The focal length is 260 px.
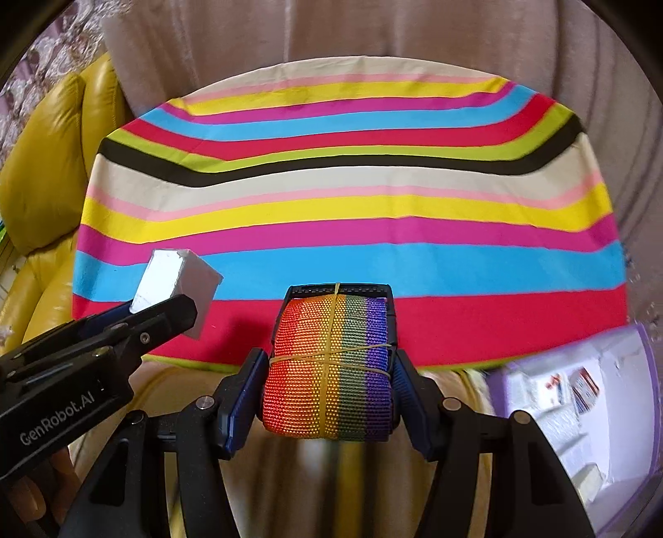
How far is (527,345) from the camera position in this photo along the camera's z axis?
6.71 inches

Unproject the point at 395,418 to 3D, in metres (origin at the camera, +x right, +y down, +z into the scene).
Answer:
(0.027, 0.053, 0.090)

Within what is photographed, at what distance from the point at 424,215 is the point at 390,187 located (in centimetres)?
6.7

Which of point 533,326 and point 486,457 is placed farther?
point 533,326

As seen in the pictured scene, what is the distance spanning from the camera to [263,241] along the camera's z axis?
0.274 metres

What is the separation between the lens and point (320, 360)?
0.102 m

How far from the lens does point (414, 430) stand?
0.241 feet

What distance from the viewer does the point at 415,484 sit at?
0.295ft

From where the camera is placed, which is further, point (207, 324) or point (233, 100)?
point (233, 100)

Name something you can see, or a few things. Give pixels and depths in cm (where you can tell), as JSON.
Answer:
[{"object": "beige curtain", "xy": [373, 33]}, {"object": "box", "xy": [178, 285], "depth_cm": 12.6}, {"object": "yellow leather sofa", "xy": [49, 165]}, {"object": "black plastic buckle", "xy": [337, 291], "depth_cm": 12.7}, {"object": "rolled rainbow luggage strap", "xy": [327, 368], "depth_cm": 9.9}, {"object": "purple-rimmed tray", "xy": [580, 393]}]

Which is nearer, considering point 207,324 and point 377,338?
point 377,338

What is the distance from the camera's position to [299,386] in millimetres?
96

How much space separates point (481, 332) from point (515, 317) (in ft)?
0.143

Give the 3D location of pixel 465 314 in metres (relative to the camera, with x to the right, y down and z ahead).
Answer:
(0.120, 0.024, 0.198)

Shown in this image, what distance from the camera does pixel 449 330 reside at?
0.629 feet

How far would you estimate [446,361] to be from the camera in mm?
178

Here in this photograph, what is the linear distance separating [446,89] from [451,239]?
1.441 feet

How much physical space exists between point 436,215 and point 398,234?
60 mm
